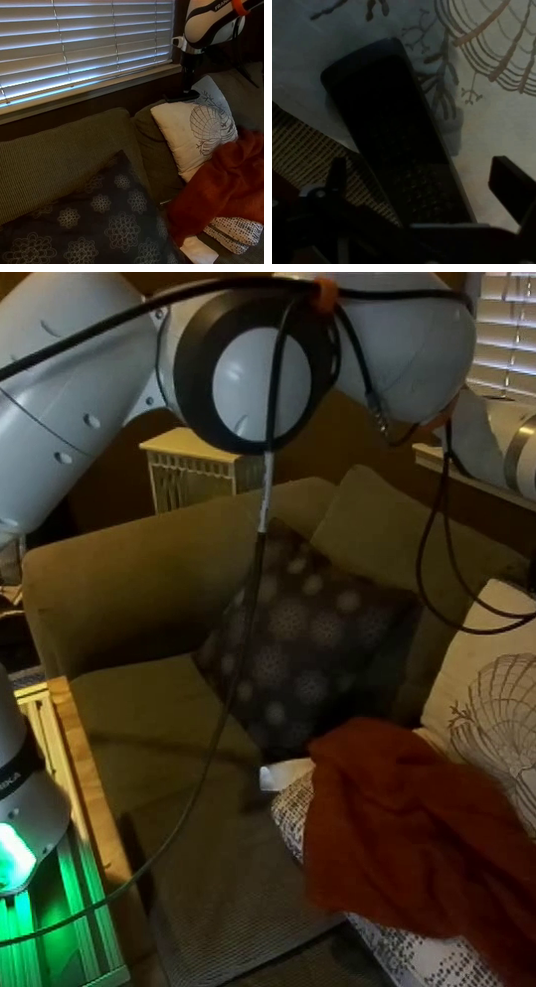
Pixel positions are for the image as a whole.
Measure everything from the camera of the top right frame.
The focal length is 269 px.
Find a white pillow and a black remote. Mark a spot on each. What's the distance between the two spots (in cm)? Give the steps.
White pillow: pixel (517, 128), depth ~ 20.0 cm
Black remote: pixel (389, 128), depth ~ 16.8 cm
Gap in the image plane ~ 9.7 cm
Depth gap = 20.0 - 16.8 = 3.2 cm
Total distance = sqrt(gap in the image plane**2 + depth gap**2) = sqrt(9.7**2 + 3.2**2) = 10.2 cm
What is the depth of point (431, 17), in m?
0.171
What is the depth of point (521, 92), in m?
0.200
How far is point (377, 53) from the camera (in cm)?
15.5
